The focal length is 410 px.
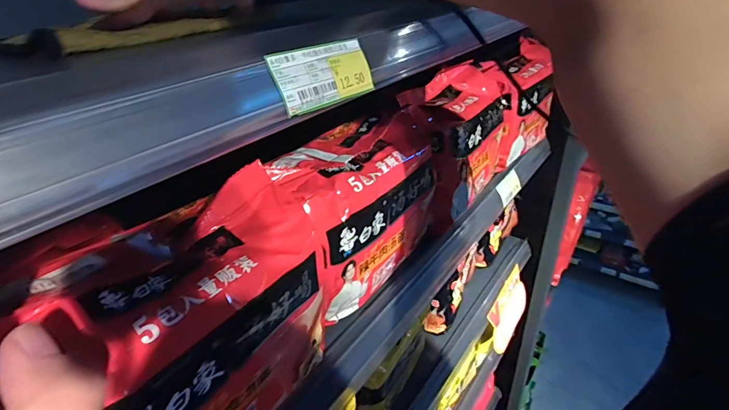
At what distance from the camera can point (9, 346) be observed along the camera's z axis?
13.5 cm

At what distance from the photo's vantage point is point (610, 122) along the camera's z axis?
250 millimetres

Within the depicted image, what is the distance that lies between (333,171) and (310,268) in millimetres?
103

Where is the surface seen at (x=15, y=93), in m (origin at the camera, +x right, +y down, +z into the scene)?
(-0.254, -0.081, 0.299)

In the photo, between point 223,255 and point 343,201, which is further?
point 343,201

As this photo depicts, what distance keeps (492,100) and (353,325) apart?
1.203 feet

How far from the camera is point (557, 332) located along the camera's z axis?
177.3 cm

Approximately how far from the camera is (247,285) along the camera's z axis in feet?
0.895

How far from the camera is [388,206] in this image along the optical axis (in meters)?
0.412

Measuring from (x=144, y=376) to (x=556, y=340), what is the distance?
6.202 feet

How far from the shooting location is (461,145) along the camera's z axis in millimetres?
503

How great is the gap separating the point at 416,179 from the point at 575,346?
168.8 centimetres

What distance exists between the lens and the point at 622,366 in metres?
1.735

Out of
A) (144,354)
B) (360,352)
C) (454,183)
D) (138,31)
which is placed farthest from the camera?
(454,183)

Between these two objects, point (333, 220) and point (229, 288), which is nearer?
point (229, 288)

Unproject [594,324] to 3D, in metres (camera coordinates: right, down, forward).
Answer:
(0.964, 0.502, 1.724)

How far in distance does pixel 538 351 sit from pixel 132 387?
4.737 feet

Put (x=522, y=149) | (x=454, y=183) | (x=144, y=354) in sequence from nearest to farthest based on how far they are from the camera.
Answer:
1. (x=144, y=354)
2. (x=454, y=183)
3. (x=522, y=149)

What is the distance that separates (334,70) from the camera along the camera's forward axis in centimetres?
27.7

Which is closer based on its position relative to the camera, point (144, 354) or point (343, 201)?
point (144, 354)

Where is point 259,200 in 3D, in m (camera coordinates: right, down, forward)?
(-0.083, -0.004, 0.327)

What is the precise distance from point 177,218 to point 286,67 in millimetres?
156

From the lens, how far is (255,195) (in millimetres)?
330
